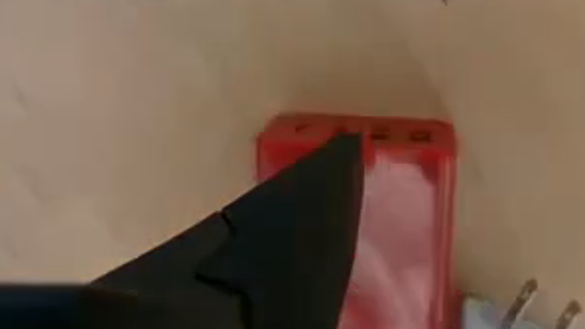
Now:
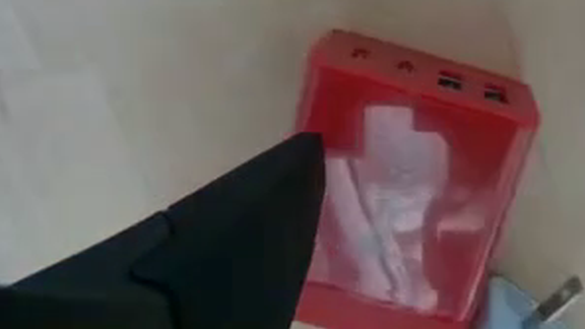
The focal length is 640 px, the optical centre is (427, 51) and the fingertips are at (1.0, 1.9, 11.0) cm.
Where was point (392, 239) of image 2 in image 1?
[368, 279]
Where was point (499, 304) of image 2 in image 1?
[473, 320]
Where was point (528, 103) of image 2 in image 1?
[450, 138]
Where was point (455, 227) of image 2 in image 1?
[413, 259]
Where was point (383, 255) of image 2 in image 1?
[363, 294]
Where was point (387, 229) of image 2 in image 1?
[361, 270]
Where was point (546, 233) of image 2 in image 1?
[495, 246]
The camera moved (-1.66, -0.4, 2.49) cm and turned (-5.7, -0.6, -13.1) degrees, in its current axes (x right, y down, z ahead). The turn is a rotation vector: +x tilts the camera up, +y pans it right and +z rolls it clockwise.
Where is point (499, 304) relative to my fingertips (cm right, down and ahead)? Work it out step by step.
Match in image 1: (473, 320)
Lens distortion: small
Without the rotation = (473, 320) rotated by (5.7, 0.6, 13.1) degrees = (425, 252)
Shift in x = 425 - 499 = -74 px
Pixels from centre = 425 - 427 = -2 px
Depth = (focal length * move right - pixels from centre * move ahead) / shift = (640 * (-1.66) - (-2) * 2.49) / (-74) = (-1062.4 - (-4.98)) / (-74) = -1057.42 / (-74) = 14.3 cm
Right of the camera = (x - centre x) * depth / focal length = (499 - 427) * 14.3 / 640 = 1.6 cm
Down from the camera = (y - centre y) * depth / focal length = (304 - 51) * 14.3 / 640 = 5.7 cm
From the fingertips = (right, down, depth) - fingertips = (1.6, 5.7, 14.3) - (1.0, 1.9, 11.0) = (0.6, 3.8, 3.3) cm
Between the fingers? no
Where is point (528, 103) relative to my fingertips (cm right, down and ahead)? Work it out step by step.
Match in image 1: (450, 138)
Lens distortion: small
Without the rotation = (450, 138) rotated by (5.7, 0.6, 13.1) degrees = (443, 78)
Shift in x = 443 - 528 = -85 px
Pixels from centre = 443 - 427 = 16 px
Depth = (focal length * move right - pixels from centre * move ahead) / shift = (640 * (-1.66) - 16 * 2.49) / (-85) = (-1062.4 - 39.84) / (-85) = -1102.24 / (-85) = 13.0 cm
Right of the camera = (x - centre x) * depth / focal length = (528 - 427) * 13.0 / 640 = 2.1 cm
Down from the camera = (y - centre y) * depth / focal length = (103 - 51) * 13.0 / 640 = 1.1 cm
From the fingertips = (right, down, depth) - fingertips = (2.1, 1.1, 13.0) - (1.0, 1.9, 11.0) = (1.1, -0.8, 2.0) cm
Between the fingers? no
